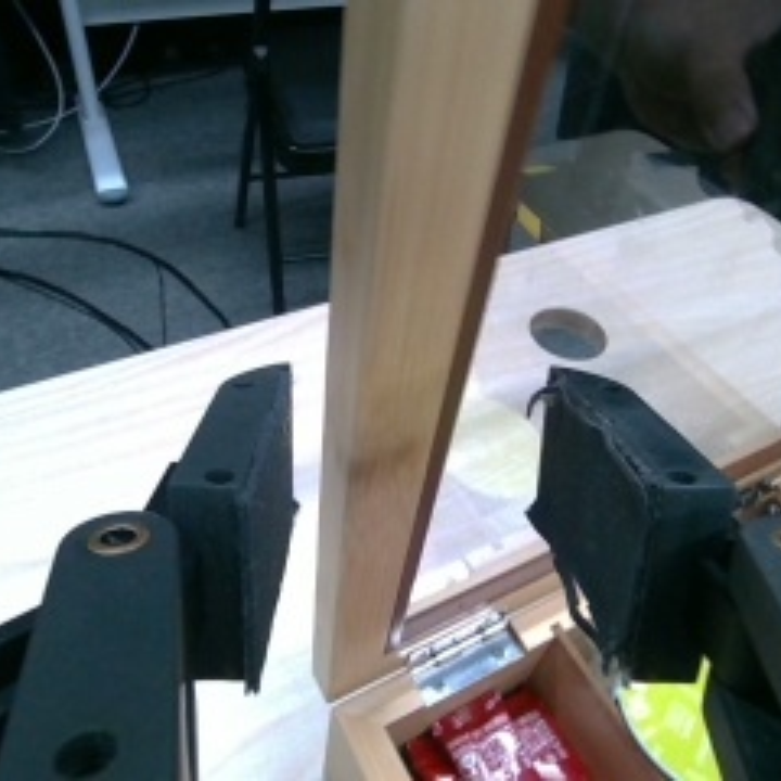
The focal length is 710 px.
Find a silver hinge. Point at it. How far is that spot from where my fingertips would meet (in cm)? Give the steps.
Where the fingertips would meet: pixel (421, 437), depth ~ 11.4 cm
Silver hinge: pixel (479, 645), depth ~ 23.2 cm
Ahead = object depth - fingertip depth = 23.2 - 11.4 = 11.8 cm
Right of the fingertips ~ 2.9 cm
Down from the fingertips ~ 7.6 cm
Distance = sqrt(ahead**2 + right**2 + down**2) = sqrt(11.8**2 + 2.9**2 + 7.6**2) = 14.3 cm
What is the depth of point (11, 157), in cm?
168.9
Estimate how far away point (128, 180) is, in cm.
166.6
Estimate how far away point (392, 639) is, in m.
0.206
